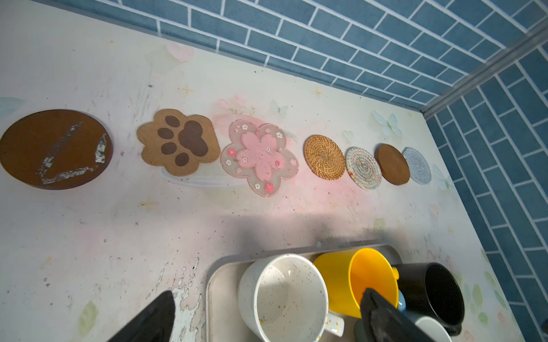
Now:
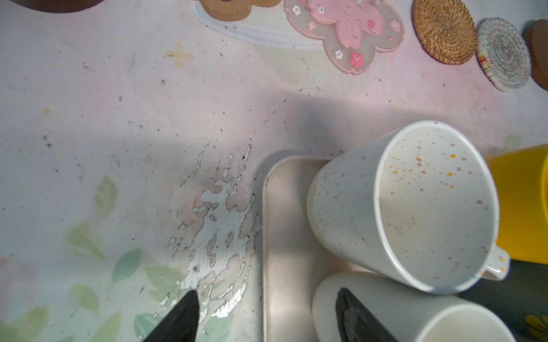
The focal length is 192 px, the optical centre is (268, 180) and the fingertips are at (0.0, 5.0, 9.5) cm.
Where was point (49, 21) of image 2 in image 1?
[58, 196]
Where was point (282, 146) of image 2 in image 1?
[221, 254]
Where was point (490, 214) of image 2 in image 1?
[325, 299]
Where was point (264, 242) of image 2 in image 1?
[207, 332]
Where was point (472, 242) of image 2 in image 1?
[319, 316]
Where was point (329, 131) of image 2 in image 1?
[254, 238]
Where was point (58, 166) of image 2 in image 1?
[53, 300]
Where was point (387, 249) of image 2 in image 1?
[262, 335]
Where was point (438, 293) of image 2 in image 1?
out of view
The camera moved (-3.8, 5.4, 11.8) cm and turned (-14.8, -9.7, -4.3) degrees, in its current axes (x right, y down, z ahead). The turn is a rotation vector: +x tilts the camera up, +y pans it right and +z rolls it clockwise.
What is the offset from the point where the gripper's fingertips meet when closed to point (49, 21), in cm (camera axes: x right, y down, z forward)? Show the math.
Match in image 1: (58, 196)
Lens distortion: small, but non-square pixels can throw off triangulation
Depth by eye ≈ 15.7 cm
Right of the camera ≈ -17.9 cm
Down from the camera ≈ -12.3 cm
From the fingertips = (right, down, depth) - fingertips = (-17.9, -12.3, 15.7) - (0.0, 5.0, 9.5) = (-17.9, -17.3, 6.2) cm
Between the fingers? no
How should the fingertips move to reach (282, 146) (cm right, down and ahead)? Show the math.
Match in image 1: (221, 254)
Lens distortion: small, but non-square pixels can throw off triangulation
Depth by eye ≈ 19.1 cm
Right of the camera ≈ 1.4 cm
Down from the camera ≈ -3.2 cm
From the fingertips = (right, down, depth) - fingertips = (1.4, -3.2, 19.1) - (0.0, 5.0, 9.5) = (1.4, -8.2, 9.6) cm
Between the fingers? no
